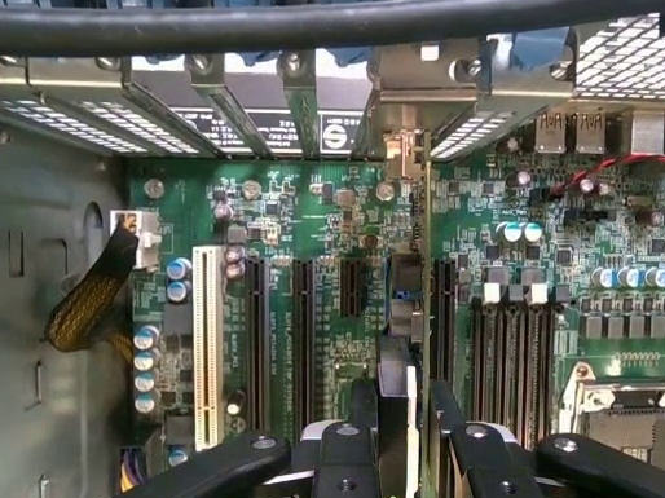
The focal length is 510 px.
Operator: In this image, which is closer: pixel [1, 382] or pixel [497, 384]?
Robot: Pixel [1, 382] is in front.
Operator: What's the distance from my viewpoint to pixel [503, 232]? Answer in cm.
Robot: About 22.0 cm.
Operator: How far do you reckon pixel [300, 249] is from pixel [497, 384]? Answer in cm.
Robot: Looks like 10.8 cm.
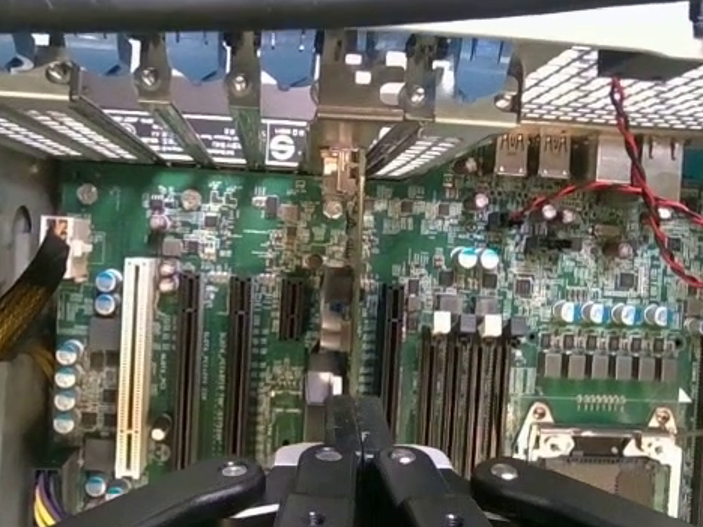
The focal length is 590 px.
Operator: In this image, which is closer: pixel [535, 353] or pixel [567, 518]?
Robot: Pixel [567, 518] is in front.
Operator: What's the distance from my viewpoint to pixel [86, 302]? Answer in cm.
Robot: About 23.2 cm.
Operator: How far do you reckon pixel [86, 302] is from pixel [481, 293]? Answer in cm.
Robot: Looks like 16.3 cm.
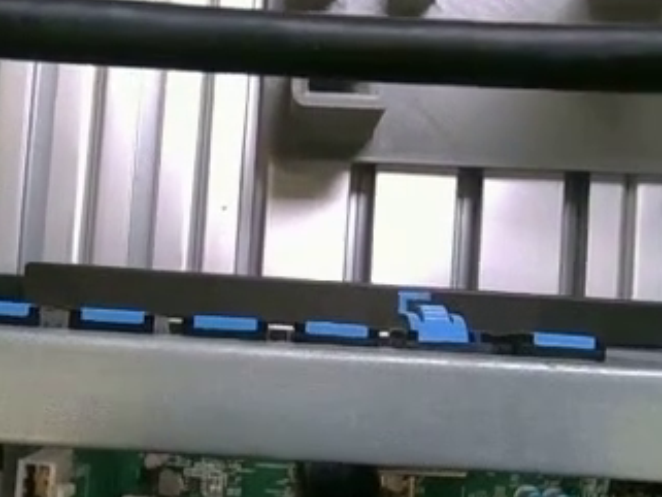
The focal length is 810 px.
Operator: In this image, which is closer: pixel [275, 145] or pixel [149, 394]?
Robot: Pixel [149, 394] is in front.
Operator: What's the distance from my viewpoint to pixel [209, 203]? Answer in cm.
Robot: About 29.6 cm.
Operator: How far do you reckon pixel [275, 145] is from pixel [196, 126]? Answer in cm.
Robot: Looks like 3.0 cm.
